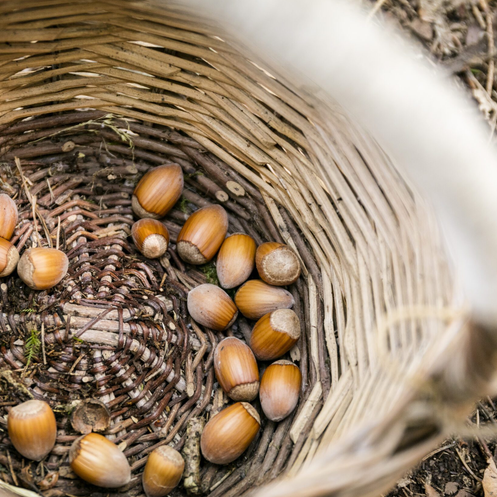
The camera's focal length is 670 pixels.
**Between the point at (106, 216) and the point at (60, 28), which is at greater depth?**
Looks like the point at (106, 216).

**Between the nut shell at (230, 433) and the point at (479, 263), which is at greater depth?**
Looks like the nut shell at (230, 433).

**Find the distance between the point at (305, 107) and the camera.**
Roughly 20 centimetres from the viewpoint.

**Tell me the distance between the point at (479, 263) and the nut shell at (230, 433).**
It comes to 10 centimetres.

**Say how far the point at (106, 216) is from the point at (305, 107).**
8 centimetres

